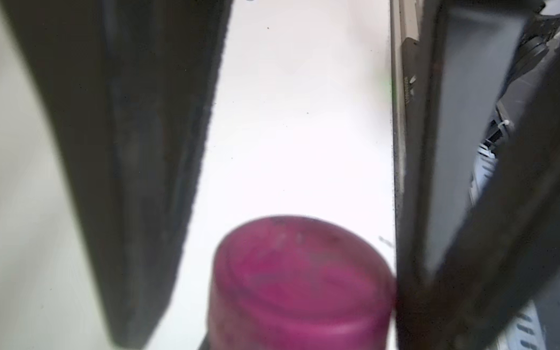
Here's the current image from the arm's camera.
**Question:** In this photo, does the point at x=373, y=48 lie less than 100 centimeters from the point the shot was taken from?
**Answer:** yep

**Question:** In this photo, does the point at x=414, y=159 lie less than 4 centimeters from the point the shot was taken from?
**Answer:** nope

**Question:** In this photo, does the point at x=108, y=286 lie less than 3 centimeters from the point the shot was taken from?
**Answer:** nope

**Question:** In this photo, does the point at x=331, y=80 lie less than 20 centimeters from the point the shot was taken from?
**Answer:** nope

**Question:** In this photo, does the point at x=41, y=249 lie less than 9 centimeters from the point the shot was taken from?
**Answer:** nope

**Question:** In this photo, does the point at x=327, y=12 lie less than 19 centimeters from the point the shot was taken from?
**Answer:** nope

